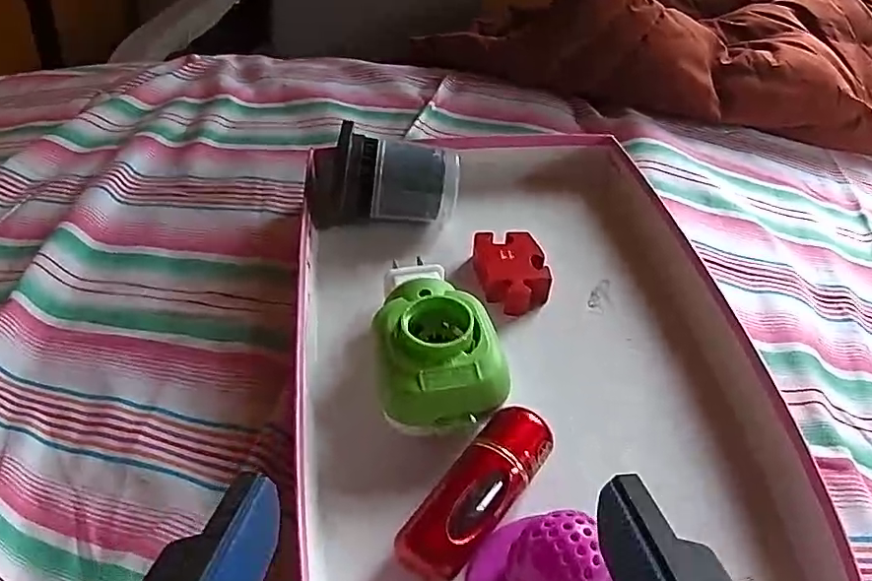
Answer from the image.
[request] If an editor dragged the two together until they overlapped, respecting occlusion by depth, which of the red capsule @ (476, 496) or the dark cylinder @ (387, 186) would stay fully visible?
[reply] The red capsule
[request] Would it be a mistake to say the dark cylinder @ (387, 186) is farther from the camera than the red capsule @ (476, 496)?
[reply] No
